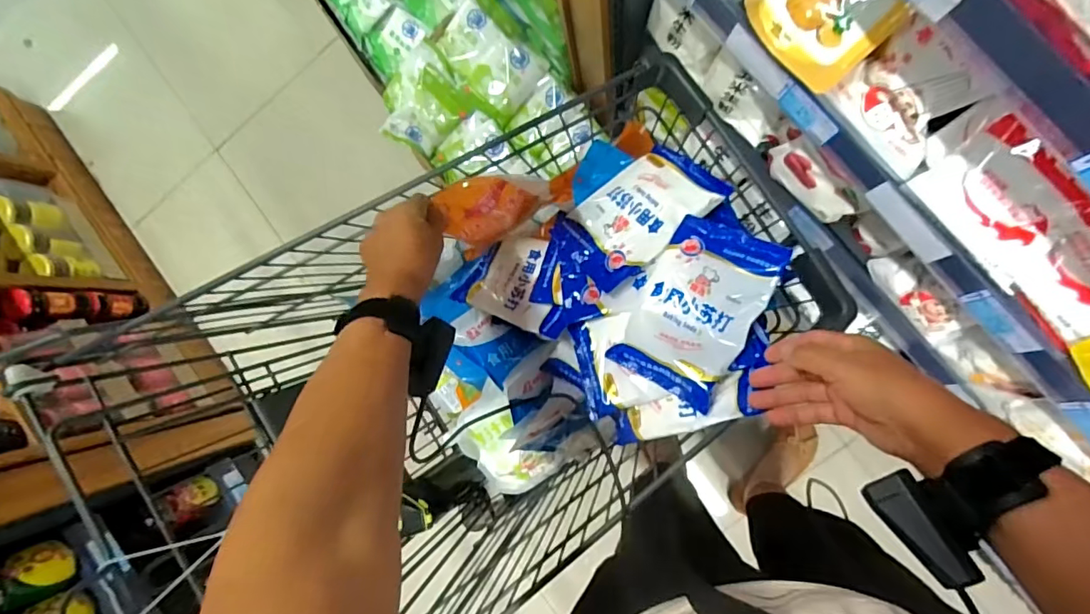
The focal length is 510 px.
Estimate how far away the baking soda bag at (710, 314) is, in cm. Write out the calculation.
Endpoints: (739, 228), (654, 383)
Actual size ≈ 19.1 cm
Size in pixels = √((739 - 654)² + (383 - 228)²) = 177 px
Distance = focal length · actual size / size in pixels = 510 · 19.1 / 177 = 55.0 cm
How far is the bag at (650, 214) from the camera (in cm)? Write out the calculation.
Endpoints: (570, 190), (731, 190)
Actual size ≈ 19.8 cm
Size in pixels = 731 - 570 = 161 px
Distance = focal length · actual size / size in pixels = 510 · 19.8 / 161 = 62.7 cm
